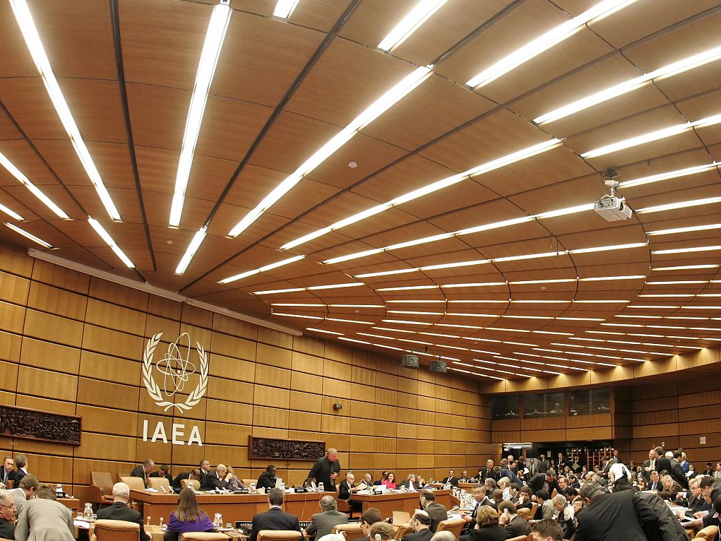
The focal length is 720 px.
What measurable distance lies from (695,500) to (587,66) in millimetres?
7731

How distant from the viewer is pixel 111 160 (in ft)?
30.8

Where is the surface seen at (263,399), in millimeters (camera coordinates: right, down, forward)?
(-2558, 3439, 19530)

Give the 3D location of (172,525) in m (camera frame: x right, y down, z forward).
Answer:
(-2.14, 2.93, 8.48)

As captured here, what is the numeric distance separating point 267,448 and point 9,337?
7585mm

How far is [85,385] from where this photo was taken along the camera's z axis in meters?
15.1

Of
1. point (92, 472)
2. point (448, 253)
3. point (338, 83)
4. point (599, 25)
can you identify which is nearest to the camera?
point (599, 25)

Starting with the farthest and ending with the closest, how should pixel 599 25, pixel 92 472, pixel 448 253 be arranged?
1. pixel 92 472
2. pixel 448 253
3. pixel 599 25

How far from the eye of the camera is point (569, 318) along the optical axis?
1714 cm

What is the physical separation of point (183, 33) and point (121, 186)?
437 centimetres

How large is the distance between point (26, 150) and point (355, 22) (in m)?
5.21

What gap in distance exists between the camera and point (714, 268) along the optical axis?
12494 millimetres

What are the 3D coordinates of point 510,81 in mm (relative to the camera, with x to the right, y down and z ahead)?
(1413, -1766, 6739)

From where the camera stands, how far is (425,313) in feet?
56.6

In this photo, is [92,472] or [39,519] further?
[92,472]

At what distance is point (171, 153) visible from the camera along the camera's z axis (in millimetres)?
9029

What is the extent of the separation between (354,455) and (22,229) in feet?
42.9

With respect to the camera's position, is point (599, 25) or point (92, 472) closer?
point (599, 25)

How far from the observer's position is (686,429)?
1011 inches

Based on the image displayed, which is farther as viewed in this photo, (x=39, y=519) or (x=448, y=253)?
(x=448, y=253)

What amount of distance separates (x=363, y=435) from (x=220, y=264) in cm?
1092

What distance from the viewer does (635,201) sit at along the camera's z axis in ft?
31.1

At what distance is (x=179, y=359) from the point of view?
1729 centimetres
